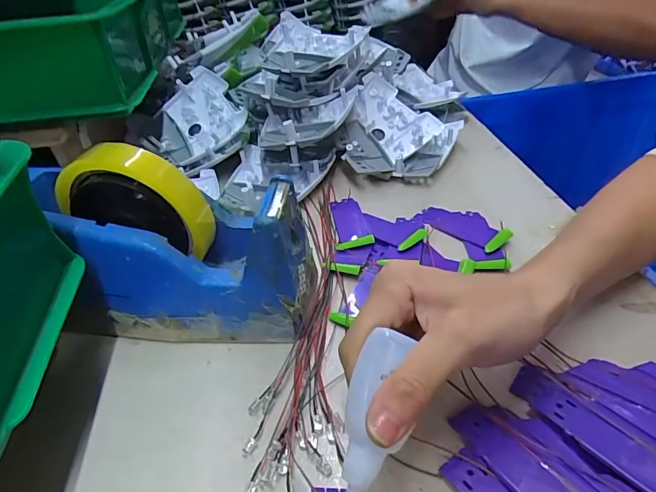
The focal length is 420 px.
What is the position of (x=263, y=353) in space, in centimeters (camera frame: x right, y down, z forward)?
(-4.2, 7.1, 27.8)

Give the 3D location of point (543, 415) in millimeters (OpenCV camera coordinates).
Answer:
(114, 90, 223)

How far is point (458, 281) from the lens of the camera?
0.20m

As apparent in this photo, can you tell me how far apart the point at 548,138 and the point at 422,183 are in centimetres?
44.6

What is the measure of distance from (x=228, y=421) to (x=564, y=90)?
2.569ft

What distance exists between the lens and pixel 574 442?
208mm

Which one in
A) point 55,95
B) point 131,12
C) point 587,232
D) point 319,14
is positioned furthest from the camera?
point 319,14

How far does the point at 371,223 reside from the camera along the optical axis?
1.218 ft

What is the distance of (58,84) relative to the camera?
0.35 m

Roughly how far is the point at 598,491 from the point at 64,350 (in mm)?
320

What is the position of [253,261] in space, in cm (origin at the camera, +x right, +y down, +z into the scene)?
(-4.4, 0.9, 24.7)

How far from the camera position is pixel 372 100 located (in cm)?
45.4

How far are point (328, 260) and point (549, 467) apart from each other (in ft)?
0.65

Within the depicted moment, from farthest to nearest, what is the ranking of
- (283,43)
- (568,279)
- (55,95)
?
(283,43)
(55,95)
(568,279)

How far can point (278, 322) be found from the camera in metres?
0.27

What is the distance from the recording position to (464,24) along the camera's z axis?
725 millimetres

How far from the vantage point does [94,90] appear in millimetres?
354

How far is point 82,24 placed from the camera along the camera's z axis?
314mm

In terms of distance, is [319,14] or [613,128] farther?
[319,14]

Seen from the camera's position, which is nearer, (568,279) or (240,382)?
(568,279)

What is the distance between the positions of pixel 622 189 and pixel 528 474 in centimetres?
21.5

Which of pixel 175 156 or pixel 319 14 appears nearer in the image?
pixel 175 156

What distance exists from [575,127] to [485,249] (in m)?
0.55
